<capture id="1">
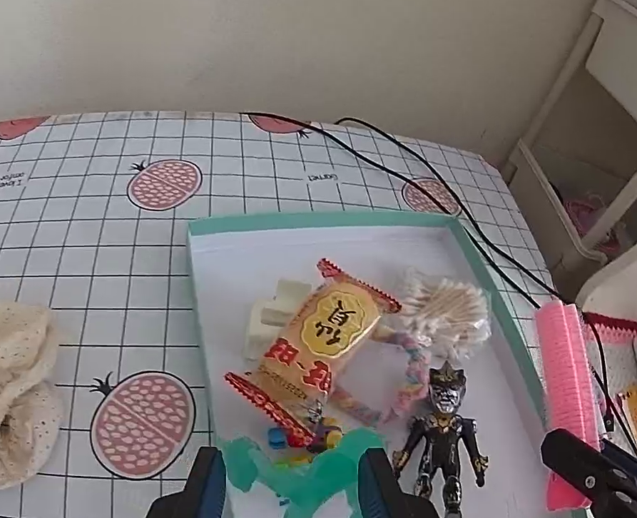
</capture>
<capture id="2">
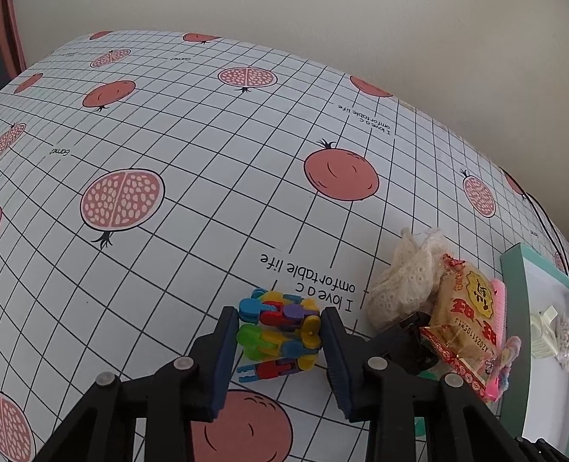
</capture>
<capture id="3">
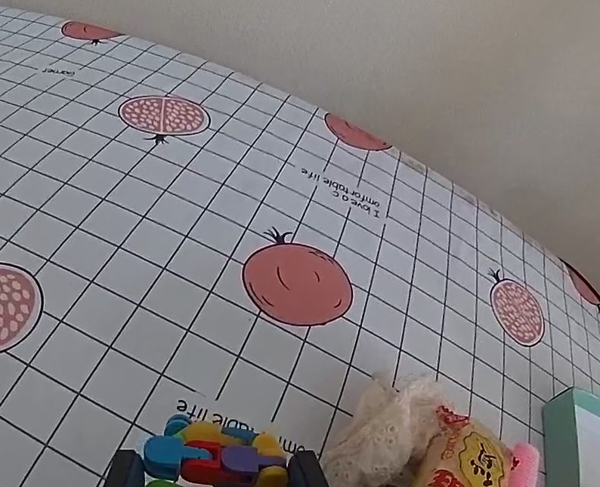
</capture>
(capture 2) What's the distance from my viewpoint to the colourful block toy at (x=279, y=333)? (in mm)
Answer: 117
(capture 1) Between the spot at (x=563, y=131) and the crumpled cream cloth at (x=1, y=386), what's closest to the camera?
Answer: crumpled cream cloth at (x=1, y=386)
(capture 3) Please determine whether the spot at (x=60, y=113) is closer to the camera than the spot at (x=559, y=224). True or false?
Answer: True.
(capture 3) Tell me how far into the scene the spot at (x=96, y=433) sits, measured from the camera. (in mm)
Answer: 177
